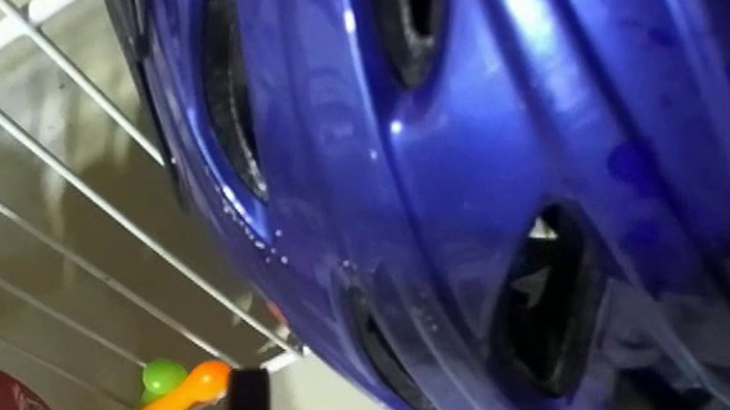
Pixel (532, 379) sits 179 mm from the camera.
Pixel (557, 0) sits 138 mm from the camera.
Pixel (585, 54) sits 140 mm from the camera.
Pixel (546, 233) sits 168 mm from the camera.
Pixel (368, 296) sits 177 mm from the camera.
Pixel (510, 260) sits 161 mm from the camera.
